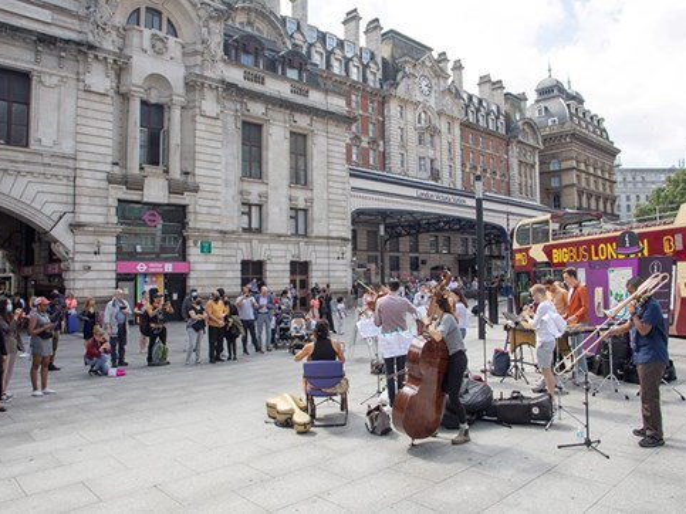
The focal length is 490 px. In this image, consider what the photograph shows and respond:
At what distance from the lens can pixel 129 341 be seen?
1874 cm

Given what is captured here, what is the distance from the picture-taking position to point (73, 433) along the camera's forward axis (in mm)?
7137

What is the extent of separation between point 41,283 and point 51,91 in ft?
30.7

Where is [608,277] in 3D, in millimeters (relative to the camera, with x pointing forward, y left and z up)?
(14895, -8152, -631)

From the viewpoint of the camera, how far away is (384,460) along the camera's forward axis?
5.74 metres

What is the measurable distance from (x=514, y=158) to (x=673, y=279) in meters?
55.4

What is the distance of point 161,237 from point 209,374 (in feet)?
51.1

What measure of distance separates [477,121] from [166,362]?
55.8 m

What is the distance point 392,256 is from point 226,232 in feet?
78.2

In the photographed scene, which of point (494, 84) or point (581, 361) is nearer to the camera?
point (581, 361)

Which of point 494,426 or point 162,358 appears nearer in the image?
point 494,426

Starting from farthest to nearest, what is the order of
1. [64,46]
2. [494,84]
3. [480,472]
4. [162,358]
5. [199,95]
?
[494,84], [199,95], [64,46], [162,358], [480,472]

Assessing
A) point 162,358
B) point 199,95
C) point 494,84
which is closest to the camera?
point 162,358

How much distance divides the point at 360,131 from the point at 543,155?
42.4 metres

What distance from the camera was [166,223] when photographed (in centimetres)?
2593

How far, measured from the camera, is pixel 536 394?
8.41 m

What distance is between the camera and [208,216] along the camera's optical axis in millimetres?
27043

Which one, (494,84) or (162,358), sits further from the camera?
(494,84)

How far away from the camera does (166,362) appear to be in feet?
43.8

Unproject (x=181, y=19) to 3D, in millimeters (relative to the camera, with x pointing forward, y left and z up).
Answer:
(26791, 8760, 12885)

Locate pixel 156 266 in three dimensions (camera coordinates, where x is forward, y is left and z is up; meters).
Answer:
(25.10, 9.42, -0.47)

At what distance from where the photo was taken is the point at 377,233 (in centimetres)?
4753

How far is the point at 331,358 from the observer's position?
7459 mm
